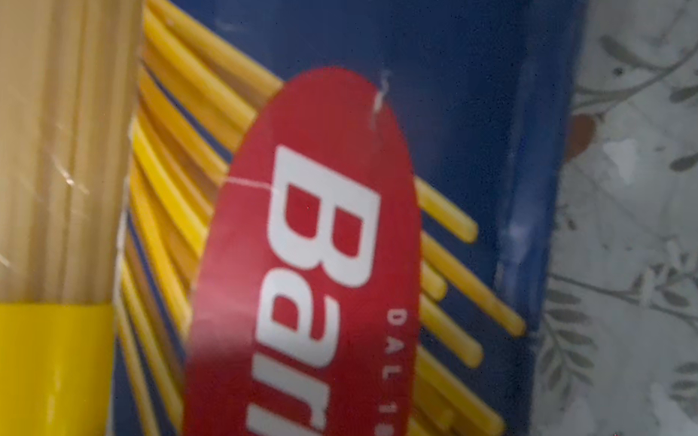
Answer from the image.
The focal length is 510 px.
Query: distance camera the point at (x=277, y=228)
Result: 2.7 inches
Query: distance camera the point at (x=479, y=260)
Result: 2.9 inches
Query: distance camera the point at (x=312, y=86)
Result: 2.7 inches
Query: distance camera the point at (x=642, y=112)
Result: 4.2 inches
Query: distance camera the point at (x=263, y=354)
Result: 2.8 inches
